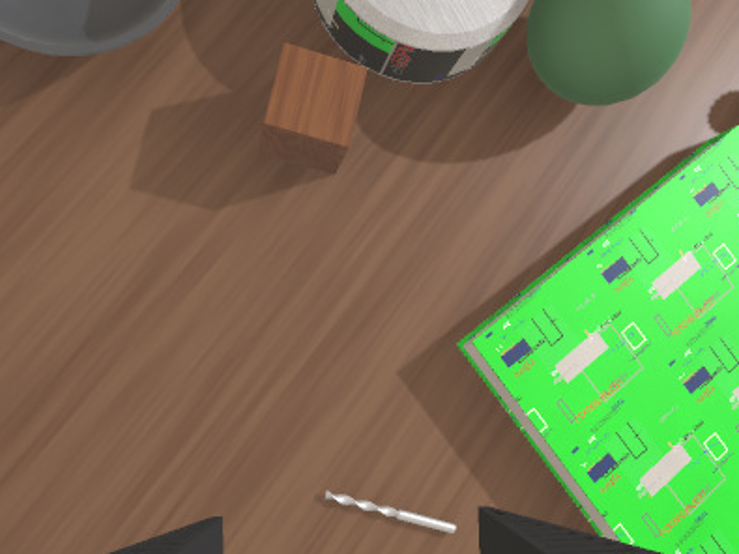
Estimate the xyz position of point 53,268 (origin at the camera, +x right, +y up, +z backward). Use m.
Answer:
(-0.114, 0.003, -0.228)

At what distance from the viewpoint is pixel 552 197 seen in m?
0.276

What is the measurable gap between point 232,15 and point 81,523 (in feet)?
0.652

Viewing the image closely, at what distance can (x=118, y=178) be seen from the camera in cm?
23.8

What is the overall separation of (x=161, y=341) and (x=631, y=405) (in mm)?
179

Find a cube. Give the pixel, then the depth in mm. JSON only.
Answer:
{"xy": [311, 109], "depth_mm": 226}

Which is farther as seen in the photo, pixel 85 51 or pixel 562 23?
pixel 562 23

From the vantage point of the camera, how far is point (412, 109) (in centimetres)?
26.8

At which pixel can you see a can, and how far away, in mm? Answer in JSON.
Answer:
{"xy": [420, 2], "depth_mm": 237}

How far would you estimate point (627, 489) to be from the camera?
24.4cm

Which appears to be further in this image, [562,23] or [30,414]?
[562,23]

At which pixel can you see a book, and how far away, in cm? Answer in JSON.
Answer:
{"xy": [687, 392], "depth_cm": 25.5}

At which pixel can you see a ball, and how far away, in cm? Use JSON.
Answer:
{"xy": [608, 23], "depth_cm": 23.2}

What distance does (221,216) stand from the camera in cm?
24.4

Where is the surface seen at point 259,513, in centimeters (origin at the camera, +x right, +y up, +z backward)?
(-4.0, -8.6, -23.0)

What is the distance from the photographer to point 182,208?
241 millimetres

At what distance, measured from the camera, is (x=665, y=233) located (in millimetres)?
264

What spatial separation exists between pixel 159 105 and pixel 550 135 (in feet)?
0.528

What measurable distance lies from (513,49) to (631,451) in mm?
172

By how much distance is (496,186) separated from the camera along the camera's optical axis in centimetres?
27.1
